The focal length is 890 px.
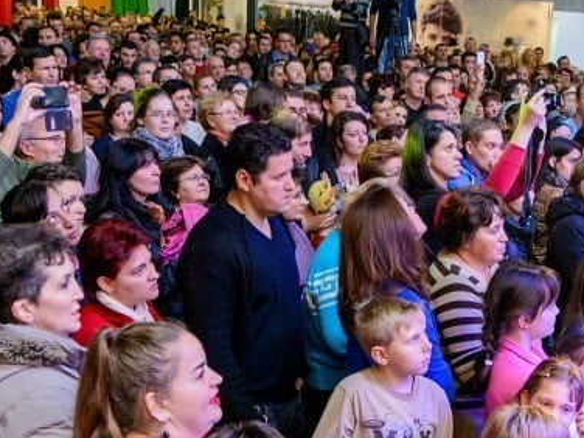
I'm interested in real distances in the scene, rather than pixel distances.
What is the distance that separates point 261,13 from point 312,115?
12328 mm

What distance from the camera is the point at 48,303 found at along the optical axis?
2262mm

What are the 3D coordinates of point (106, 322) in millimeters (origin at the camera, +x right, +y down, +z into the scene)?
(-522, 304, 2667)

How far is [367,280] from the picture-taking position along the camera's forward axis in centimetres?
280

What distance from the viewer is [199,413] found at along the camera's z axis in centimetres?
174

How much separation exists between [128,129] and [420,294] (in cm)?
295

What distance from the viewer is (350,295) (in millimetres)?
2856

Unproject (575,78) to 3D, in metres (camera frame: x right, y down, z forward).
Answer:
(3.37, -1.68, 10.45)

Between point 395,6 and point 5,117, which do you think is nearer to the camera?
point 5,117

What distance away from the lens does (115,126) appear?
5311 mm

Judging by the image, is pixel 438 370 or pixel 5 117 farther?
pixel 5 117

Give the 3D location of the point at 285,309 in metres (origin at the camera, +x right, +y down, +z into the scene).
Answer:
(-0.02, 0.29, 2.87)

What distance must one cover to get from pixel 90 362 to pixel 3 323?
58 cm

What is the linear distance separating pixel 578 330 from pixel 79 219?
1846mm

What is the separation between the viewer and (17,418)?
2.02m

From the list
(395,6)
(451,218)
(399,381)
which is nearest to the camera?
(399,381)

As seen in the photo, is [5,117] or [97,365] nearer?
[97,365]

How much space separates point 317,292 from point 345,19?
7.91m

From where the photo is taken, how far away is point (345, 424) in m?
2.56

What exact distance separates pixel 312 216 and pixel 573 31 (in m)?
11.8

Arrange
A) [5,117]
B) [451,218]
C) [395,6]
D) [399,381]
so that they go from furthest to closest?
1. [395,6]
2. [5,117]
3. [451,218]
4. [399,381]

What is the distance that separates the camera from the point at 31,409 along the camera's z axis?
6.63 ft

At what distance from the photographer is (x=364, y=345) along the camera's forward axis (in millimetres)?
2572
